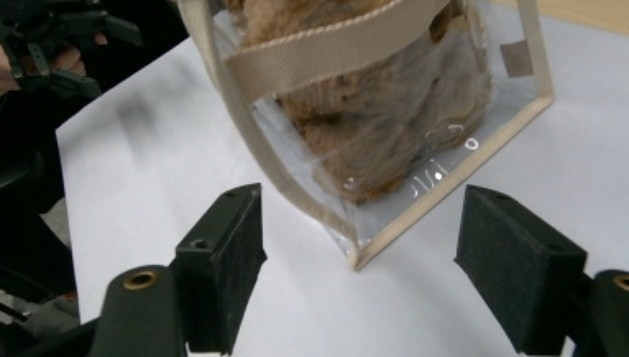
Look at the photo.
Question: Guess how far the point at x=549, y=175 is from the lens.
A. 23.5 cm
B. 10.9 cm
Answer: A

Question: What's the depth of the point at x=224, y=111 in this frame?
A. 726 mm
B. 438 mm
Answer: B

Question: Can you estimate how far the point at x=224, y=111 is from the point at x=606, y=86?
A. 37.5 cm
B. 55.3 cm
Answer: A

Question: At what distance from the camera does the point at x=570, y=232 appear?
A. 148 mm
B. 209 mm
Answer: B

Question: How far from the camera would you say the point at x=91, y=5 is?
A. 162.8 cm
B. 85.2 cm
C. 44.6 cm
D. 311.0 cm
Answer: C

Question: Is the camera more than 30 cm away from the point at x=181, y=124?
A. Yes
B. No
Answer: A

